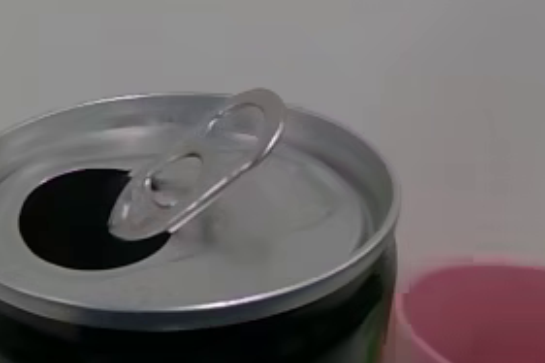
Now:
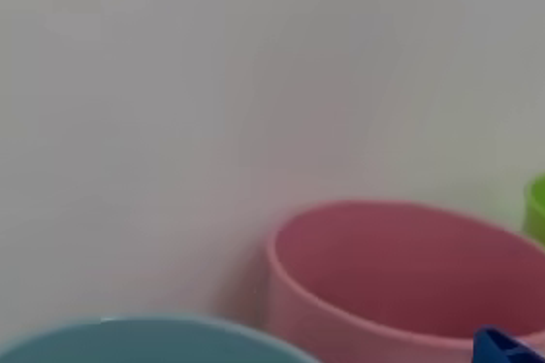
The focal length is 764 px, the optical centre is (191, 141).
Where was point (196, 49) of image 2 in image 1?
[334, 104]
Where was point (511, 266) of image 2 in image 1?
out of view
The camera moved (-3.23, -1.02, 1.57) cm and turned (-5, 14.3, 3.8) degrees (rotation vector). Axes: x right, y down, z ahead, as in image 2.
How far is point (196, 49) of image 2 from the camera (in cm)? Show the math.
Same point in image 1: (334, 104)
Lens distortion: small
With the camera's turn undone = (334, 104) rotated by (5, -14.3, -3.8) degrees = (137, 34)
Disparity in x = 137 - 196 = -59 px
Pixels from centre = 137 - 191 = -54 px
Depth = (focal length × move right - pixels from centre × move ahead) / disparity = (764 × (-3.23) - (-54) × 1.57) / (-59) = (-2467.72 - (-84.78)) / (-59) = -2382.94 / (-59) = 40.4 cm
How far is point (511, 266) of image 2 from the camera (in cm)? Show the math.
Same point in image 1: out of view, so can't triangulate
Depth by eye ≈ 44.1 cm
